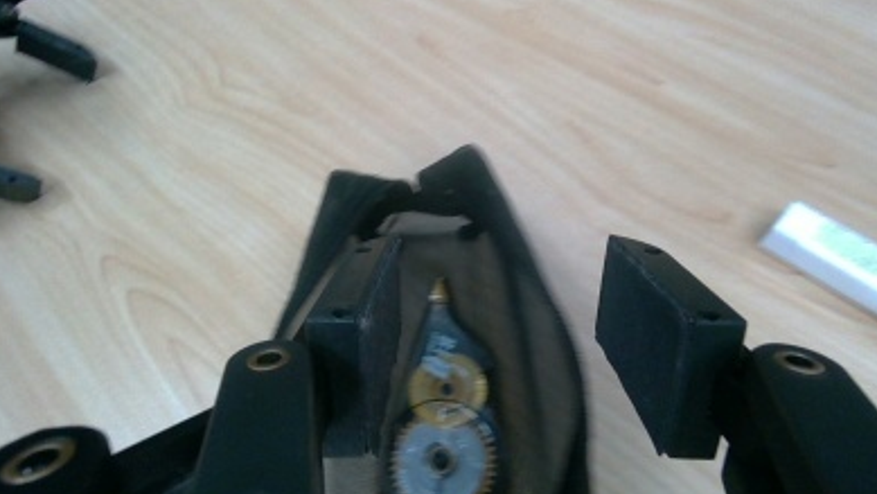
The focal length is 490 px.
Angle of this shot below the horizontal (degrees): 61
